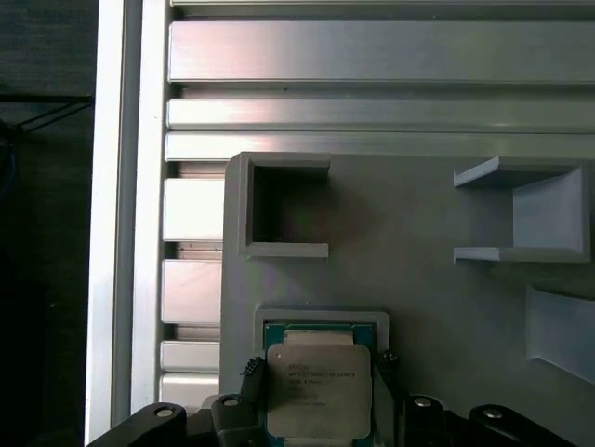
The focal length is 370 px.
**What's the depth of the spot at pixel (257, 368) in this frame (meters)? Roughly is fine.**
Approximately 0.14 m.

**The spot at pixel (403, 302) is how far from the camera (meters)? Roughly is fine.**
0.17 m from the camera.

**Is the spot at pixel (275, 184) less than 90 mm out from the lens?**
No

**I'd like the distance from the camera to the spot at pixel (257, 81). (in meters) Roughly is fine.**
Roughly 0.18 m from the viewpoint.

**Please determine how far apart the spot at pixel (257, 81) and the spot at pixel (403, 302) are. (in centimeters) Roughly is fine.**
The distance is about 13 cm.

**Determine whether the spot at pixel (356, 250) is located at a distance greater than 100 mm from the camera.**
Yes

